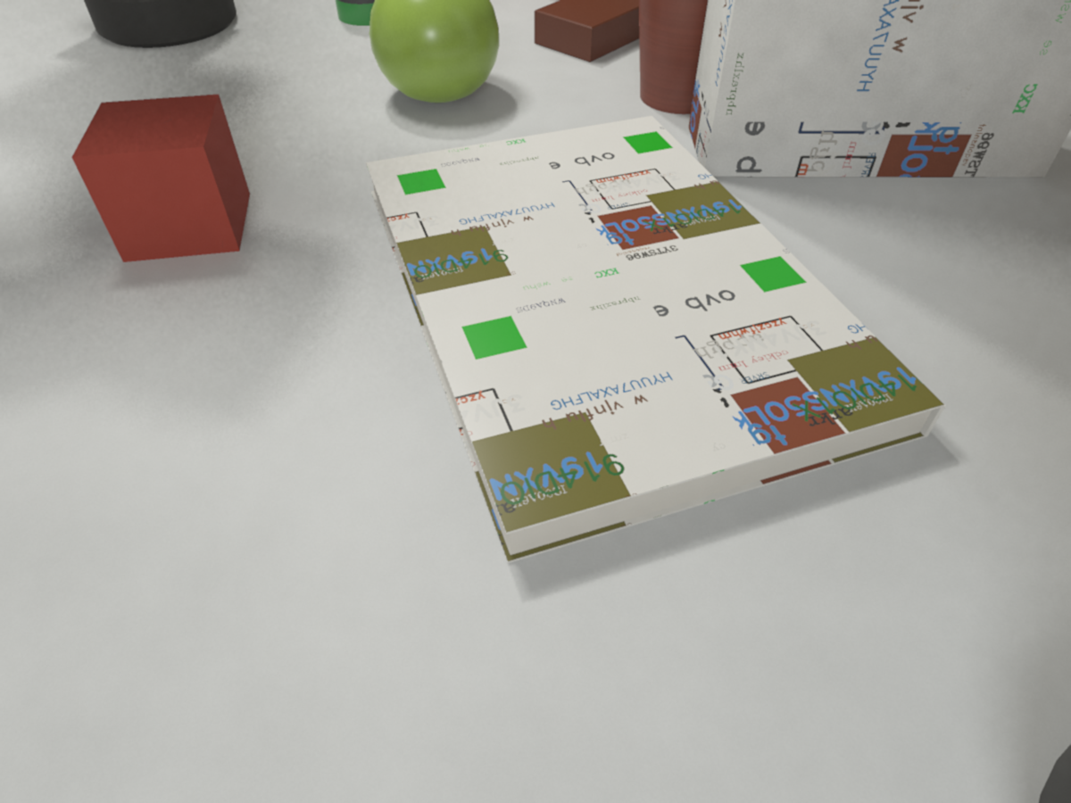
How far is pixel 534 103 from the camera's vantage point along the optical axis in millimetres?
457

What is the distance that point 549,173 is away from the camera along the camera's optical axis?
14.31 inches

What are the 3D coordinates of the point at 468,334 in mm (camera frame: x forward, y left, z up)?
(280, 26, 26)

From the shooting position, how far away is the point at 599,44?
0.498 meters

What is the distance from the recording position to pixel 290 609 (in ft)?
0.719

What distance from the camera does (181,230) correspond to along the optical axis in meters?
0.335

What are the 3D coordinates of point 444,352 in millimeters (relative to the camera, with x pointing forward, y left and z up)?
(272, 34, 18)

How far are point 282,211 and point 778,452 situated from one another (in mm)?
271

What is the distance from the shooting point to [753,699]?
0.201 meters

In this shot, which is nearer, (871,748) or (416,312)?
(871,748)

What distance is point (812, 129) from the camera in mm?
375

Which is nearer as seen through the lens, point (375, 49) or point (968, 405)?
point (968, 405)

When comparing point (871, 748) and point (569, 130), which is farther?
point (569, 130)

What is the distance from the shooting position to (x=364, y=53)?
0.513 metres

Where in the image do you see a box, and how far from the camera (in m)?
[587, 27], 0.486 m

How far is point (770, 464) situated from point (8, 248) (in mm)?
358

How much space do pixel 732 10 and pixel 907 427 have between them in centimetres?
20.8

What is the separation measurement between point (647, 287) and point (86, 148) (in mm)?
243
